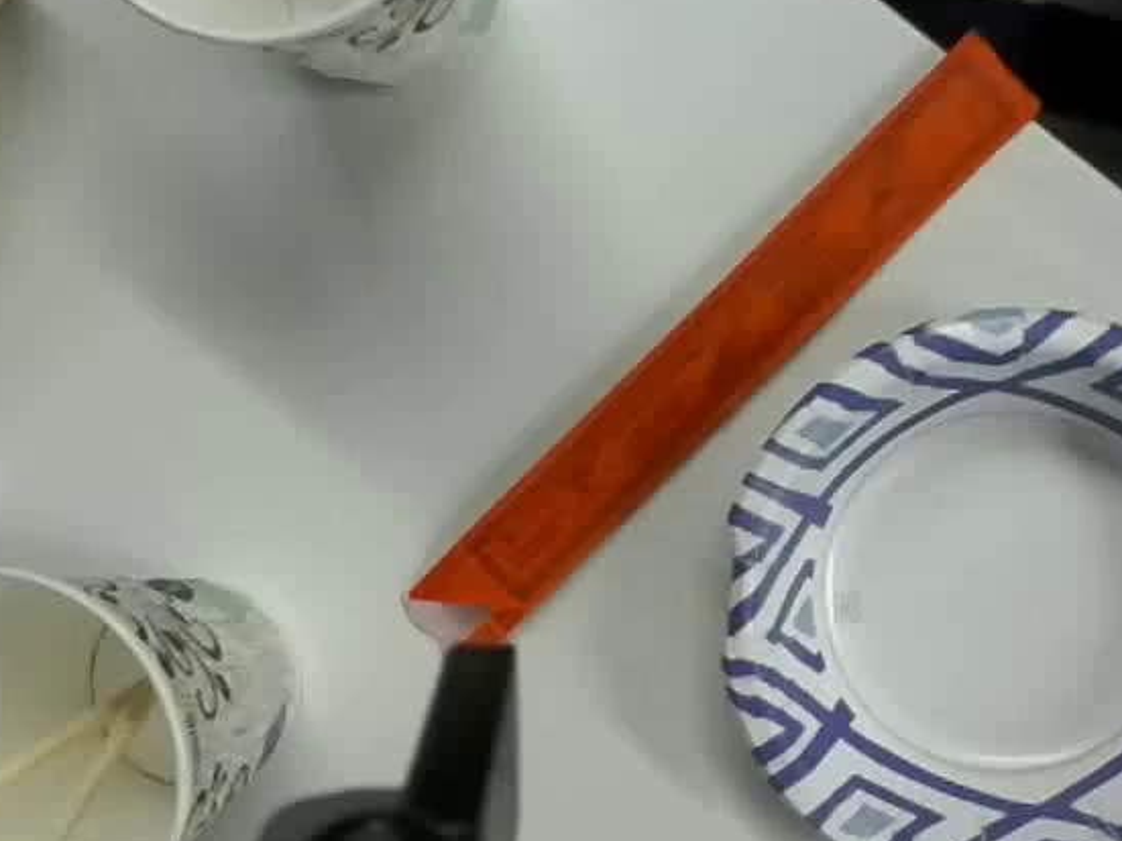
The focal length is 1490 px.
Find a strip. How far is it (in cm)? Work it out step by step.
Pixel: (734, 334)
Opposite edges: (684, 313), (760, 390)
Apparent size = sqrt((760 - 684)**2 + (390 - 313)**2) = 108 px
Real size ~ 3.0 cm
Depth = focal length * real size / apparent size = 1490 * 3.0 / 108 = 41.4 cm
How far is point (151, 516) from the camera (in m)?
0.44
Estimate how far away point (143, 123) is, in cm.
43.4
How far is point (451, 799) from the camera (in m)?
0.12
